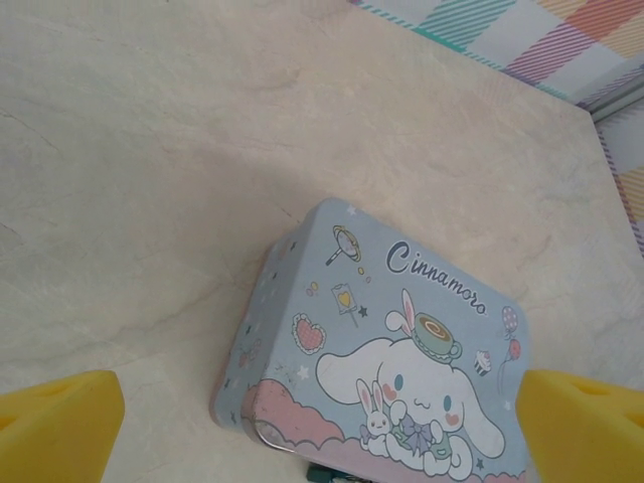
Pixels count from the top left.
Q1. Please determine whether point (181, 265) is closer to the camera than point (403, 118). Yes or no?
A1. yes

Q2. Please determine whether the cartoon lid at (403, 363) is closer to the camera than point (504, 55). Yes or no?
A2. yes

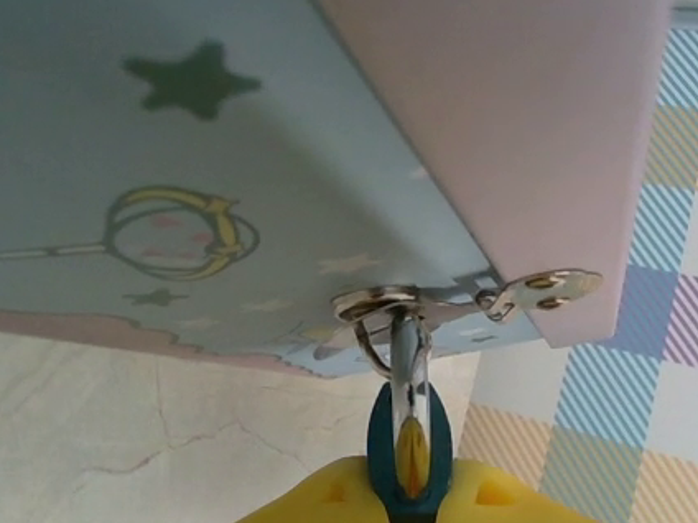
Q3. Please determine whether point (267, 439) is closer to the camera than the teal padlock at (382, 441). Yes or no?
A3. no

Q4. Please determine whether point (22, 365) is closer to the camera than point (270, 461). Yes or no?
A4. yes

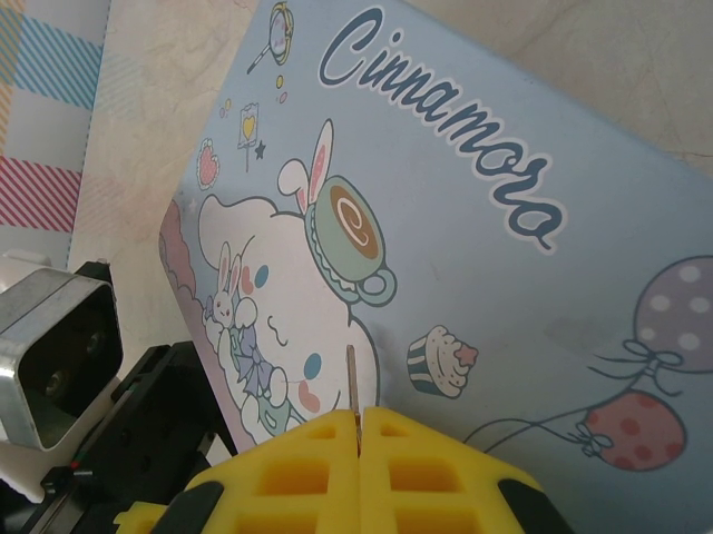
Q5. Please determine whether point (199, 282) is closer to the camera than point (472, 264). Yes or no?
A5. no

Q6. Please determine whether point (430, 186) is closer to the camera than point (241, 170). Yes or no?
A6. yes

